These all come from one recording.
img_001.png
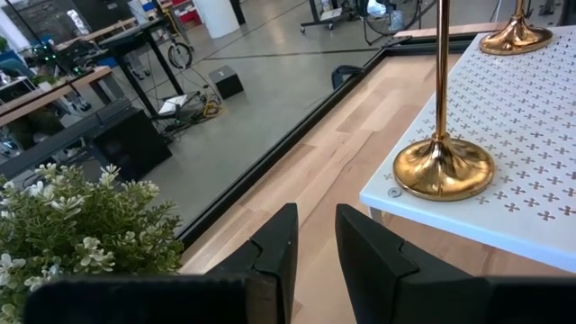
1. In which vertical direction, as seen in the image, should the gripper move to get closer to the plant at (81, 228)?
Down.
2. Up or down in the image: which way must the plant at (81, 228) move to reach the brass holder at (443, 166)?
Up.
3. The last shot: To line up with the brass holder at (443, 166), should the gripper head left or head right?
Right.
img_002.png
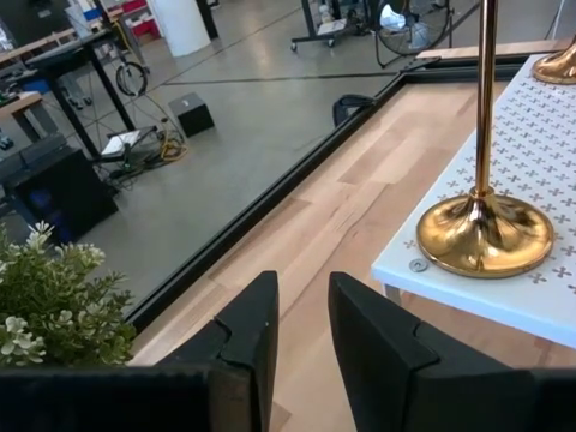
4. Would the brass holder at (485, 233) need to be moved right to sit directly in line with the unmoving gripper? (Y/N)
N.
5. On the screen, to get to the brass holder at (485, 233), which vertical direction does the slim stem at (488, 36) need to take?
Down.
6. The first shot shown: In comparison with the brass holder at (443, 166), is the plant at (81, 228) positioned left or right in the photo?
Left.
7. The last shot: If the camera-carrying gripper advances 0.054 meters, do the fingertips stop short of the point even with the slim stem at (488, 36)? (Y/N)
Y.
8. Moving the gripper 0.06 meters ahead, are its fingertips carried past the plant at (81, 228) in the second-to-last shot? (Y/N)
N.
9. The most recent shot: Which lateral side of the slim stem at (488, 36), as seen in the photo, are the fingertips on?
Left.
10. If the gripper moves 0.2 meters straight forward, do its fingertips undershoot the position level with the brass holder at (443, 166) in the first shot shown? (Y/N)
N.
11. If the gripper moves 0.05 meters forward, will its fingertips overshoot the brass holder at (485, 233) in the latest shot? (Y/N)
N.
